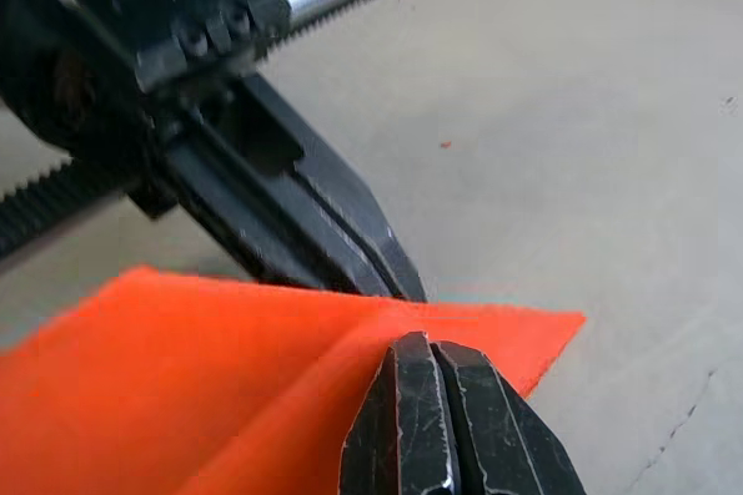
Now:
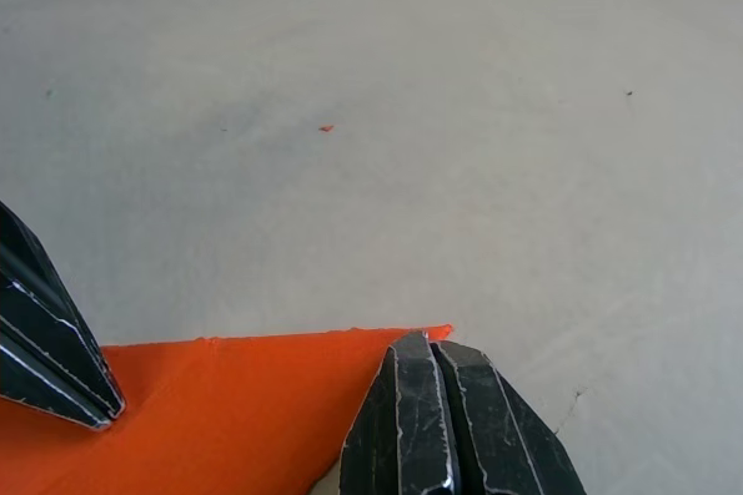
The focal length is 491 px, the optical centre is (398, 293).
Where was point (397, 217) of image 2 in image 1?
[528, 223]
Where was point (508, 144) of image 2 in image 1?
[622, 156]
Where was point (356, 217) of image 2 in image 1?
[491, 224]
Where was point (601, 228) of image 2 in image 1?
[719, 229]
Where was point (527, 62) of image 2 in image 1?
[630, 84]
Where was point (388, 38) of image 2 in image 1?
[499, 68]
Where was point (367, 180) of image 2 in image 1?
[497, 192]
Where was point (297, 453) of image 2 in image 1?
hidden
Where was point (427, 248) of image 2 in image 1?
[559, 249]
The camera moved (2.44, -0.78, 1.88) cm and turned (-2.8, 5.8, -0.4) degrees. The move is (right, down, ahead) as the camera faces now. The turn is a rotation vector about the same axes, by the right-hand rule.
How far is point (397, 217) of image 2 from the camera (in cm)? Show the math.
Same point in image 1: (528, 223)
Lens distortion: small
Corrected for the turn = (528, 223) rotated by (2.8, -5.8, 0.4) degrees = (477, 201)
Disparity in x = 477 - 397 = 80 px
Pixels from centre = 477 - 398 = 79 px
Depth = (focal length * move right - pixels from centre * move ahead) / disparity = (491 * 2.44 - 79 * 1.88) / 80 = (1198.04 - 148.52) / 80 = 1049.52 / 80 = 13.1 cm
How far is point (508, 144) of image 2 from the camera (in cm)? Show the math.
Same point in image 1: (622, 156)
Lens distortion: small
Corrected for the turn = (622, 156) rotated by (2.8, -5.8, 0.4) degrees = (568, 137)
Disparity in x = 568 - 508 = 60 px
Pixels from centre = 568 - 398 = 170 px
Depth = (focal length * move right - pixels from centre * move ahead) / disparity = (491 * 2.44 - 170 * 1.88) / 60 = (1198.04 - 319.6) / 60 = 878.44 / 60 = 14.6 cm
